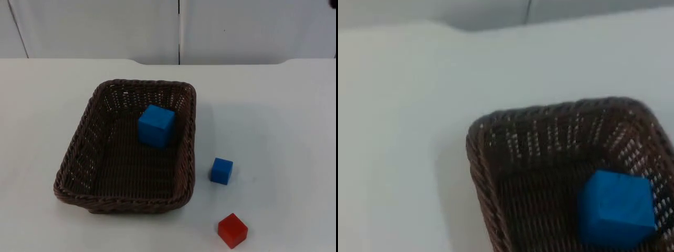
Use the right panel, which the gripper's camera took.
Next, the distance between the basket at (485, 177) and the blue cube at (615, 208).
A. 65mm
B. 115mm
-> B
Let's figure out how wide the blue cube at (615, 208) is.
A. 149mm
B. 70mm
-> B
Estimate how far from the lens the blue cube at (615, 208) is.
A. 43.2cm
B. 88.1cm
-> A
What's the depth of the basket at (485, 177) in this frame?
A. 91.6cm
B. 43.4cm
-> B
